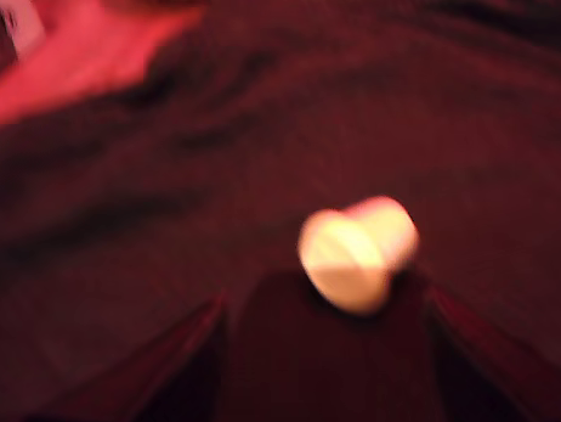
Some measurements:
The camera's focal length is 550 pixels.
Prompt: At which pixel can you see the single coffee capsule, and how far away, in cm?
Response: [356, 251], 20 cm

